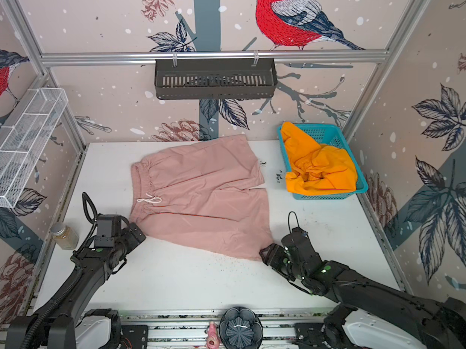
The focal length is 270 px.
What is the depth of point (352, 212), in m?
1.010
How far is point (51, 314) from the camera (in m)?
0.440
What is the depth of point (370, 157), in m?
1.081
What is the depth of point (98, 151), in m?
1.224
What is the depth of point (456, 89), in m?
0.695
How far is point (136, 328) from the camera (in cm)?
75.7
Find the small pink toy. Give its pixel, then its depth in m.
(213, 339), 0.713 m
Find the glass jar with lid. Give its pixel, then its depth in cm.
(62, 234), 85.1 cm
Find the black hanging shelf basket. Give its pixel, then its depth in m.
(254, 77), 0.956 m
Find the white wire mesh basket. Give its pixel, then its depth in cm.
(19, 144), 80.2 cm
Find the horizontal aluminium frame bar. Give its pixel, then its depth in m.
(154, 58), 0.934 m
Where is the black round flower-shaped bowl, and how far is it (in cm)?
(240, 331), 75.0 cm
